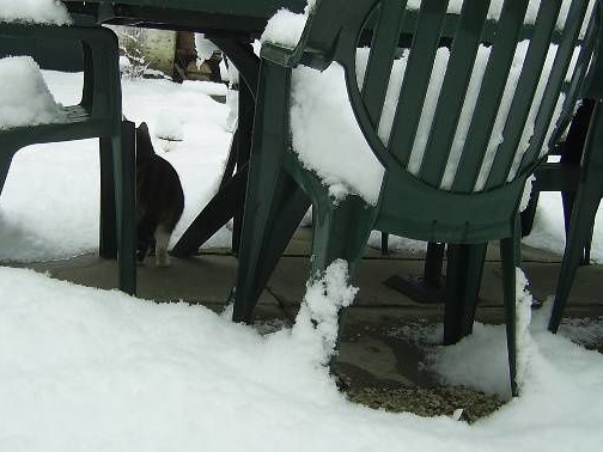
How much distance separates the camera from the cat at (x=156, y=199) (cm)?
281.7 centimetres.

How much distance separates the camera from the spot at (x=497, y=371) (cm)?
233.3 centimetres.

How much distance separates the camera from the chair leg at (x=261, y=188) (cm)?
220.3 centimetres.

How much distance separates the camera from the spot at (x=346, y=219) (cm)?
196.4 centimetres.

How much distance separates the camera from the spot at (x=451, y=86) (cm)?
188.7 centimetres.

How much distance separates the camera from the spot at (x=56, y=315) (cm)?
202.3 centimetres.

